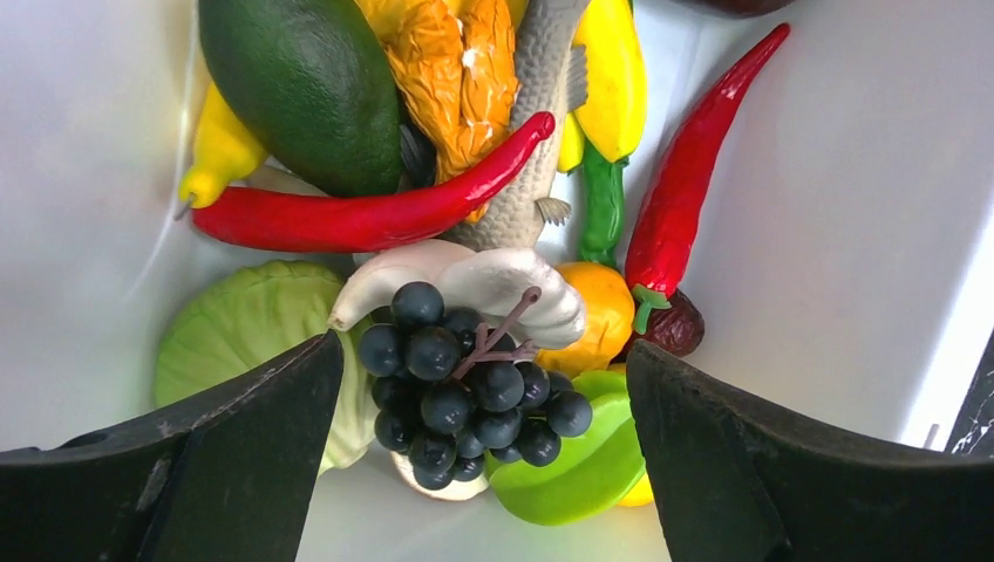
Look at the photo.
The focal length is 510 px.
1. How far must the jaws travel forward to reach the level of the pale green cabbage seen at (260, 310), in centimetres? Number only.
3.5
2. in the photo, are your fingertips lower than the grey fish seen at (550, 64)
yes
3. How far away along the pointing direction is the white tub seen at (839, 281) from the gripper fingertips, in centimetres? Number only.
5.9
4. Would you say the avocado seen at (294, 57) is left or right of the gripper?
left
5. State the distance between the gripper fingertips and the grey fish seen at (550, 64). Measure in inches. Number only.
5.0
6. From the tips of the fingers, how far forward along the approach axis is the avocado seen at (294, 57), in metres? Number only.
0.081
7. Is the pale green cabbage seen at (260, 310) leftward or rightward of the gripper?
left
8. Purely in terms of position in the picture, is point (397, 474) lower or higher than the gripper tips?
lower
